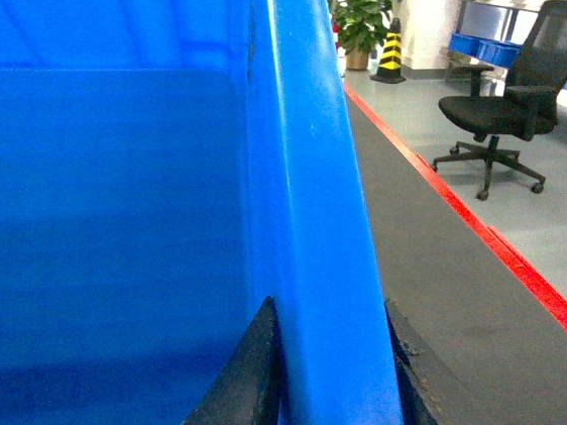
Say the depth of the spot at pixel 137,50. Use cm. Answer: ~26.0 cm.
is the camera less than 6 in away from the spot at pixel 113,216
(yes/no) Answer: No.
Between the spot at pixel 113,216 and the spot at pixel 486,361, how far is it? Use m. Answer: ~0.400 m.
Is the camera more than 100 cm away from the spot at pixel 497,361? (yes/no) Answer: No.
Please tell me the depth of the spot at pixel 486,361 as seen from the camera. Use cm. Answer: ~42.6 cm.
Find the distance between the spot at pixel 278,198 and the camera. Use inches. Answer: ~3.3 in.
